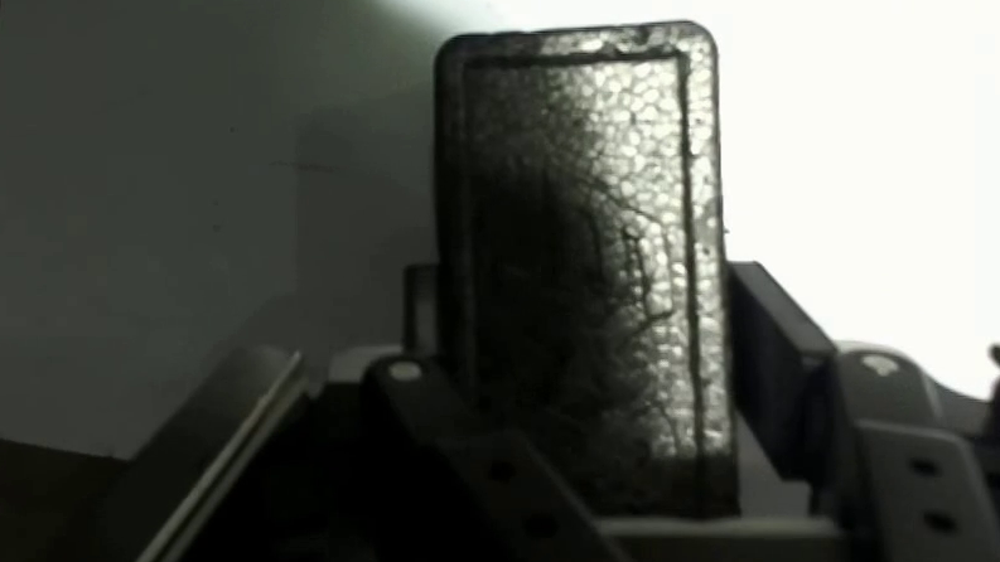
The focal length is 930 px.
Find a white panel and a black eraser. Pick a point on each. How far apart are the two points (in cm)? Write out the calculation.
White panel: at (948, 150), depth ≈ 18.3 cm
Black eraser: at (588, 275), depth ≈ 14.5 cm
Gap in the image plane ≈ 8.1 cm
Depth gap = 18.3 - 14.5 = 3.8 cm
Distance = √(gap in the image plane² + depth gap²) = √(8.1² + 3.8²) = 8.9 cm
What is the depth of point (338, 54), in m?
0.215
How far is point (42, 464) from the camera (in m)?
0.614
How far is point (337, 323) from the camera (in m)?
0.212
